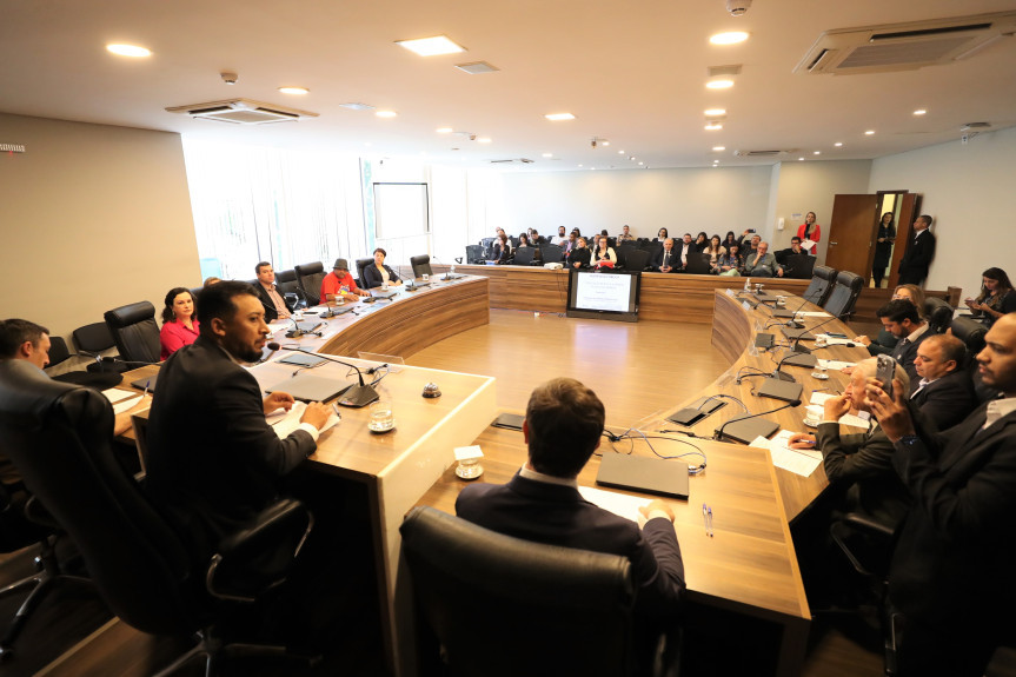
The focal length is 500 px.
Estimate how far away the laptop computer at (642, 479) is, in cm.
179.4
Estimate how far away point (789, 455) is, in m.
2.213
